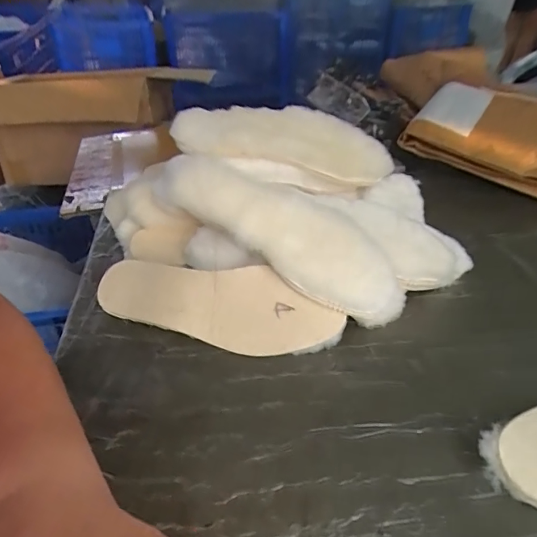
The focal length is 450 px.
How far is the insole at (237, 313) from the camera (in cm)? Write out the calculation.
Edges: (97, 302), (345, 316)
Actual span ≈ 25.0 cm
Span in pixels = sqrt((345 - 97)^2 + (316 - 302)^2) = 248 px
Distance = focal length * actual span / span in pixels = 450 * 25.0 / 248 = 45.4 cm
